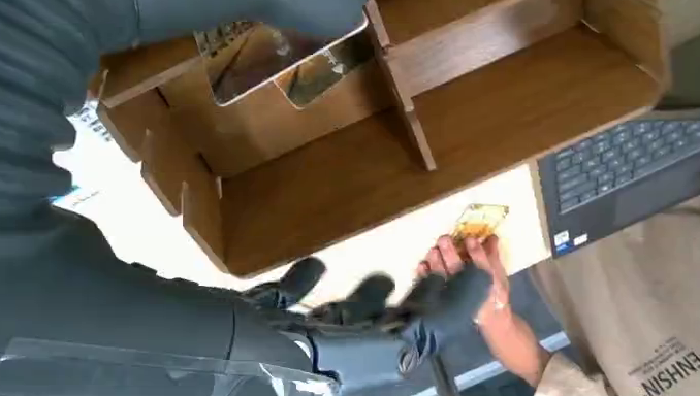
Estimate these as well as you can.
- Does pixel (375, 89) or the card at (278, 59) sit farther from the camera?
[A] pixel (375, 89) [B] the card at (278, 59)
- [A] pixel (375, 89)
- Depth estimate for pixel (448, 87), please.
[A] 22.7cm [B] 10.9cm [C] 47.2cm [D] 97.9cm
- [A] 22.7cm
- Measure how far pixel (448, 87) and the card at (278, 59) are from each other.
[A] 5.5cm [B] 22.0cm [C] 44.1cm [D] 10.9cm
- [D] 10.9cm
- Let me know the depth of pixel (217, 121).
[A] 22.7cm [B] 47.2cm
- [A] 22.7cm
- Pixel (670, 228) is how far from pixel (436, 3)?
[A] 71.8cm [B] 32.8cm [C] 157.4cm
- [A] 71.8cm
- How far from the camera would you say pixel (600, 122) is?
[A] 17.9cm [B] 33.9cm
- [A] 17.9cm
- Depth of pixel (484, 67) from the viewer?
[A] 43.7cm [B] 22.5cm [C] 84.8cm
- [B] 22.5cm
